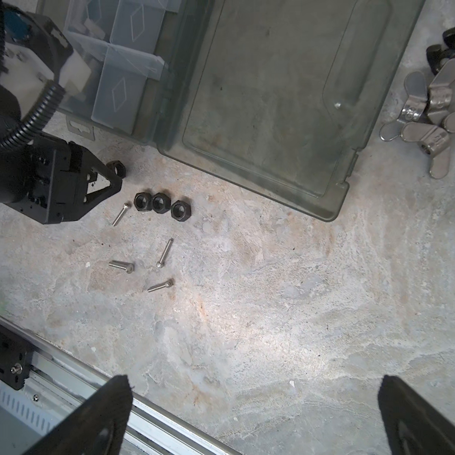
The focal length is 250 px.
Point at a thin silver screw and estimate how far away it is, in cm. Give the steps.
Location: (127, 206)
Opposite edges: (111, 225), (129, 203)
Size in the image = sqrt((129 - 111)^2 + (225 - 203)^2) = 28 px
Real size: about 3.9 cm
Distance = focal length * real size / size in the image = 250 * 3.9 / 28 = 34.8 cm
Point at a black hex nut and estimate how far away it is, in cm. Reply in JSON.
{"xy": [181, 211], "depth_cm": 31.1}
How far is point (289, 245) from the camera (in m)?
0.28
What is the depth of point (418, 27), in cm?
23.2
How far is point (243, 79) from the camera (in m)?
0.28
